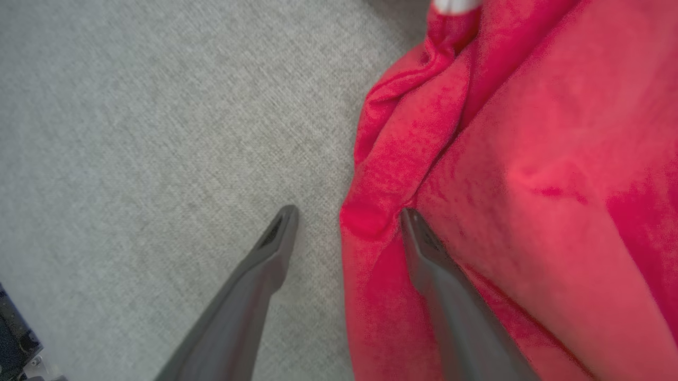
distance camera to the surface at column 362, row 66	0.10 metres
measured depth of the surface at column 338, row 243	0.10 metres
camera range to the surface at column 135, row 172	0.11 metres
depth at the surface at column 389, row 230	0.10 metres
the surface at column 73, row 338 distance from lens	0.11 metres
camera depth of the surface at column 346, row 181	0.10 metres
distance from camera to the surface at column 154, row 202	0.11 metres
the surface at column 338, row 243 distance from the surface at column 154, row 202	0.08 metres
